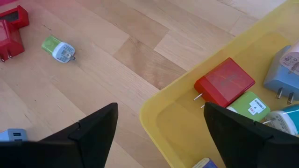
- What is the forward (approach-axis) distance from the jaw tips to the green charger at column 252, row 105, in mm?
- 54 mm
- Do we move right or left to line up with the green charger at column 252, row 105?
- right
